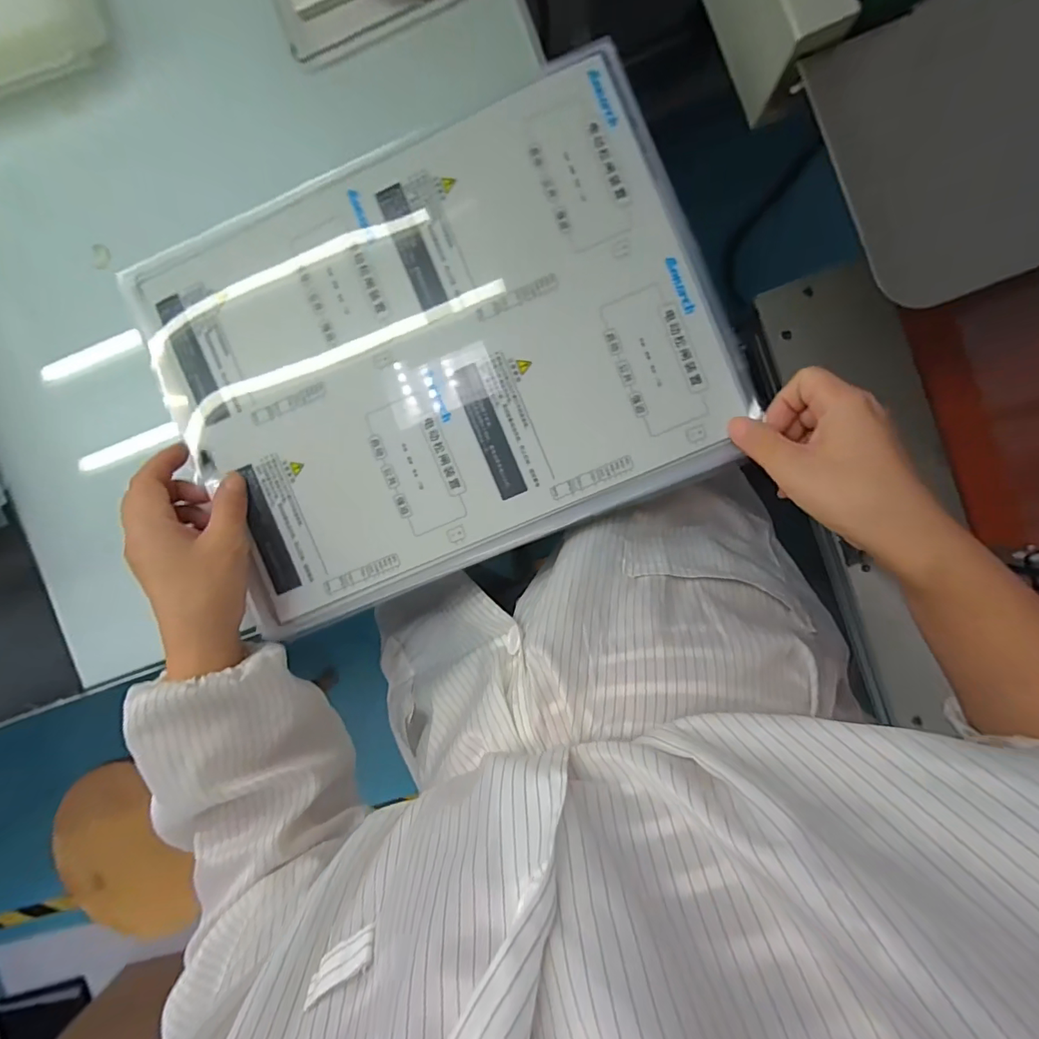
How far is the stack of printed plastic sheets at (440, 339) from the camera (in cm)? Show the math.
Endpoints: (183, 442), (693, 232)
Physical size ~ 39.1 cm
Apparent size = sqrt((693 - 183)**2 + (442 - 232)**2) = 552 px
Focal length ~ 490 px
Distance from the camera = focal length * physical size / apparent size = 490 * 39.1 / 552 = 34.7 cm
